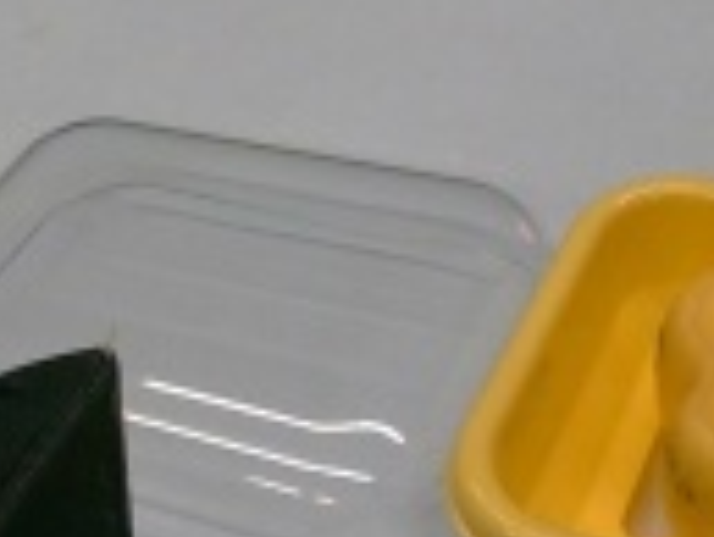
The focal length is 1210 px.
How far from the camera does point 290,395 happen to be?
0.249 metres

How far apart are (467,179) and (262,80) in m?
0.075

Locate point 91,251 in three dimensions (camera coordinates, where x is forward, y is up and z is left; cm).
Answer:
(29.3, 0.3, 6.3)

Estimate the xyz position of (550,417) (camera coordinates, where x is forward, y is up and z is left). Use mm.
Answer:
(205, -26, -34)

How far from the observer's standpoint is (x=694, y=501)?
0.174m

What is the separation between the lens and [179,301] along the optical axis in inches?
10.84

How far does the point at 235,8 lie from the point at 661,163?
14.4cm

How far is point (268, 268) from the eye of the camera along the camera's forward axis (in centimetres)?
28.0

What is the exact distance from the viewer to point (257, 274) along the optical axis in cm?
27.9

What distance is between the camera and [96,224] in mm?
301

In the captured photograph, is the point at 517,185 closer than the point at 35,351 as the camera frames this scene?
No

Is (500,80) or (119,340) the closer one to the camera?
(119,340)

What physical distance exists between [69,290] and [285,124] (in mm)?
74

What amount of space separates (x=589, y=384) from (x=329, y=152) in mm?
116

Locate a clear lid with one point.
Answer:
(190, 346)

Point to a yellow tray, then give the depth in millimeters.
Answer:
(550,406), 205 millimeters

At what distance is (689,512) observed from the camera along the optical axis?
175mm

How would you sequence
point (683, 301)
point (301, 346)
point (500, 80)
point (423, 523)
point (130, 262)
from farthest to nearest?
point (500, 80), point (130, 262), point (301, 346), point (423, 523), point (683, 301)

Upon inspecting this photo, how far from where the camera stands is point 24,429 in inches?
3.22
